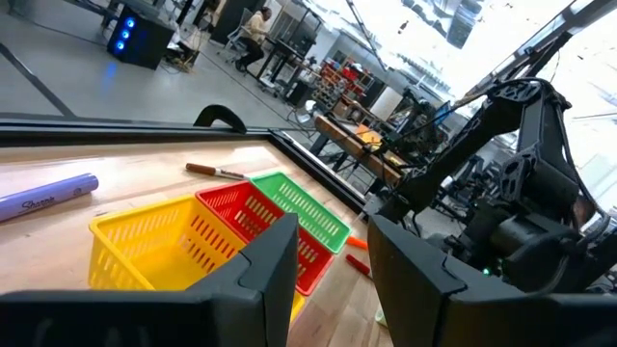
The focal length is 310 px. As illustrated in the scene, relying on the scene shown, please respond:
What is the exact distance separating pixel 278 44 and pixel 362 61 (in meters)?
1.211

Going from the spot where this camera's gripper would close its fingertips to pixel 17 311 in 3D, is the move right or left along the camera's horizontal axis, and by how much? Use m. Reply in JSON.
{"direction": "left", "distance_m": 0.043}

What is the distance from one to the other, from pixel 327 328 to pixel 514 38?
4.488m

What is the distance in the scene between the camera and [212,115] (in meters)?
0.654

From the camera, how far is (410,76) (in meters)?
4.195

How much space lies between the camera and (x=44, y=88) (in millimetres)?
1940

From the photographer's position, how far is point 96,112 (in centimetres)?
206.3

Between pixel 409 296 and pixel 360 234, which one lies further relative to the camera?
pixel 360 234

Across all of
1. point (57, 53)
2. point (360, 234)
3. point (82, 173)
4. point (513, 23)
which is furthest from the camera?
point (513, 23)

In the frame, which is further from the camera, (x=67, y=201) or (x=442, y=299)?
(x=67, y=201)

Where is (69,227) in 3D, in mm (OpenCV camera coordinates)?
(-208, 45, 267)

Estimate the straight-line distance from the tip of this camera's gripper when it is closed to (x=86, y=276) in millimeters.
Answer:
236

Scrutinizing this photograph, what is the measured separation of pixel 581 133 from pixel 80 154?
4573 mm

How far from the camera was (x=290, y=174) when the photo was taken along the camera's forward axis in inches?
27.90

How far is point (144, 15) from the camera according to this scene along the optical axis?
114.21 inches

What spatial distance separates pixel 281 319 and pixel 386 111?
2.779 meters

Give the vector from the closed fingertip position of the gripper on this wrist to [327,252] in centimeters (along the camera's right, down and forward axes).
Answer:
(1.0, 7.4, 27.7)

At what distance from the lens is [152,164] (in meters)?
0.417

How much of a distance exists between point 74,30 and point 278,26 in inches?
93.46

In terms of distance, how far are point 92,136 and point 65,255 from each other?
0.570ft

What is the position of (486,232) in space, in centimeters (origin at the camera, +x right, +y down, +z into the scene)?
(21.0, 6.7, 37.2)

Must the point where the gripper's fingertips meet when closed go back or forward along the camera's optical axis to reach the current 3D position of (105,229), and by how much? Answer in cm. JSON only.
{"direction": "forward", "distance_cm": 11.3}

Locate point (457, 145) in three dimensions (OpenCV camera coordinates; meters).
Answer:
(0.294, -0.063, 0.623)

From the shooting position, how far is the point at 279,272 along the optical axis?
0.069 meters

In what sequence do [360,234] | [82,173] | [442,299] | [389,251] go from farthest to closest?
[360,234]
[82,173]
[389,251]
[442,299]

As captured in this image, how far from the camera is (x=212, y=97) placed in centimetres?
382.9

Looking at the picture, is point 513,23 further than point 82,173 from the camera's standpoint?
Yes
